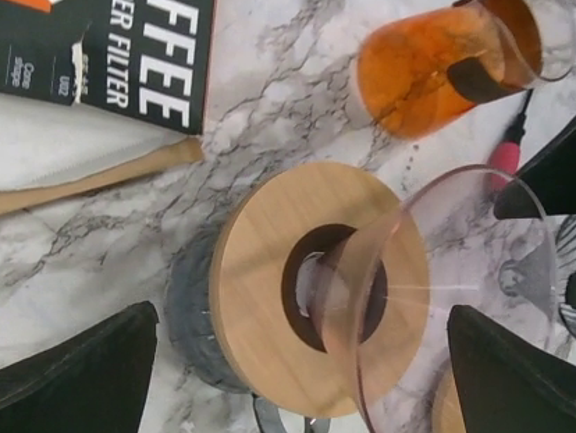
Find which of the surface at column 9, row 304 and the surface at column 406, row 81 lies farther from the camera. the surface at column 406, row 81
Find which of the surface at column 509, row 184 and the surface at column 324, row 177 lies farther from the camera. the surface at column 324, row 177
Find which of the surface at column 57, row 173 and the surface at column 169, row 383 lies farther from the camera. the surface at column 169, row 383
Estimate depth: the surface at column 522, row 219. 21.7 cm
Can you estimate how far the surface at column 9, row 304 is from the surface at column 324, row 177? 17.3 cm
